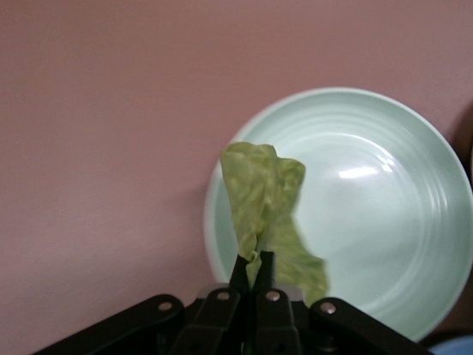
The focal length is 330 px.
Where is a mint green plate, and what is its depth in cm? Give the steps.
Pixel: (386, 204)
Opposite edges: (308, 91), (448, 312)
Size in the image = sqrt((448 - 308)^2 + (312 - 91)^2) = 262 px
Real size: about 18.1 cm
Depth = focal length * real size / size in the image = 330 * 18.1 / 262 = 22.8 cm
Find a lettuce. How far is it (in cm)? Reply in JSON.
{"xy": [258, 195], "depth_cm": 15.2}
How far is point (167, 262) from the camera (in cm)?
25.2
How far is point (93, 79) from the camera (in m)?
0.275
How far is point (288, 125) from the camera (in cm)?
25.7
